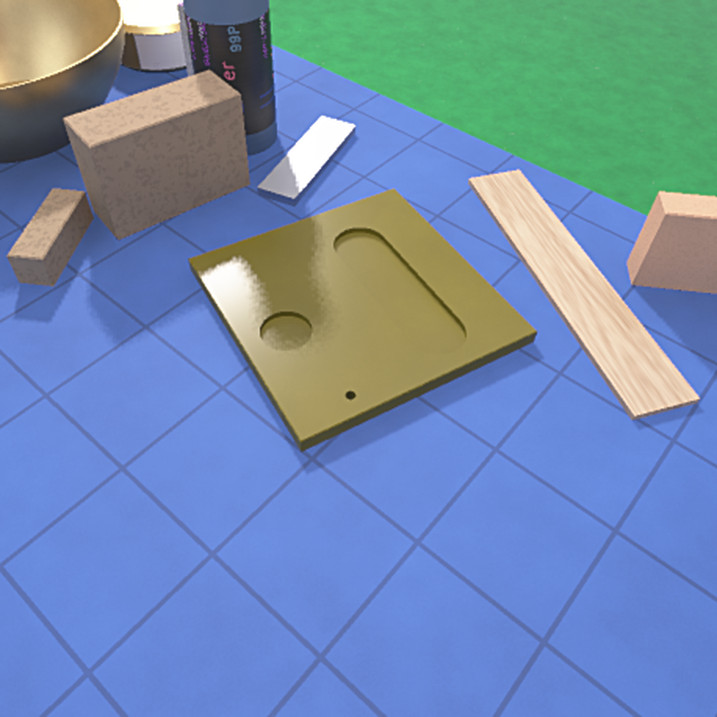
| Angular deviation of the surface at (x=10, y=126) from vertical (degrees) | 25 |
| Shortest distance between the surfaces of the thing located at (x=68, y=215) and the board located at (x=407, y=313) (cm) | 6.7 |
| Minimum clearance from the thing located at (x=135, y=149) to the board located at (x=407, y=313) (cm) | 4.4 |
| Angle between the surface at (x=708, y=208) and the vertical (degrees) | 89 |
